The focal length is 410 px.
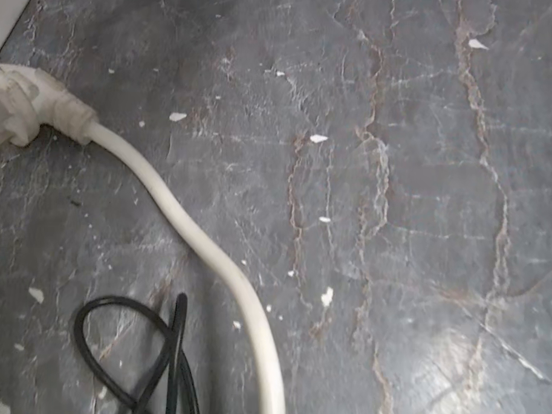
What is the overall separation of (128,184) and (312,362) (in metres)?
0.090

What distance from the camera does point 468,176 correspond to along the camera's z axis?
17.1 centimetres

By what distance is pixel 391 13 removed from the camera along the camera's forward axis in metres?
0.204

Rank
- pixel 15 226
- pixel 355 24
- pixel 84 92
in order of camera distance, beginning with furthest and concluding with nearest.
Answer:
pixel 355 24, pixel 84 92, pixel 15 226

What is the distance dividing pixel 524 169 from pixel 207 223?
0.385 feet

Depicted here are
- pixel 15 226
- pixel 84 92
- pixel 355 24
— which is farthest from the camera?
pixel 355 24

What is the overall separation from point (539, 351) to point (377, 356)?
1.93 inches

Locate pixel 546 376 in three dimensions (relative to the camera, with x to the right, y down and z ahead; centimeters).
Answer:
(7.9, 4.9, 14.3)

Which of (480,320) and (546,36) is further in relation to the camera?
(546,36)

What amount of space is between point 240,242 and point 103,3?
132 mm

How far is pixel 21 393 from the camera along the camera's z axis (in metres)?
0.113

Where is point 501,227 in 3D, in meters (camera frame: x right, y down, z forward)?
(0.075, 0.008, 0.164)

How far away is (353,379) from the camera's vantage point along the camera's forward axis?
0.133m

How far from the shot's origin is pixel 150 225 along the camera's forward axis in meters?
0.145

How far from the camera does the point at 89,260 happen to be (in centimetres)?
13.5

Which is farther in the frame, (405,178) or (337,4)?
(337,4)

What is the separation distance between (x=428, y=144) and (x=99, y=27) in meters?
0.150

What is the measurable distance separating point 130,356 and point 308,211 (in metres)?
0.079

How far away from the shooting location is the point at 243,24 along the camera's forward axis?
0.633ft

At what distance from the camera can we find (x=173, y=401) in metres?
0.117

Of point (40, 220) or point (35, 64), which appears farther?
point (35, 64)

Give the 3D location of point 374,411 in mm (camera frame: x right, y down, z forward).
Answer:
(29, 59, 130)

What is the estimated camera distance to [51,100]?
148mm
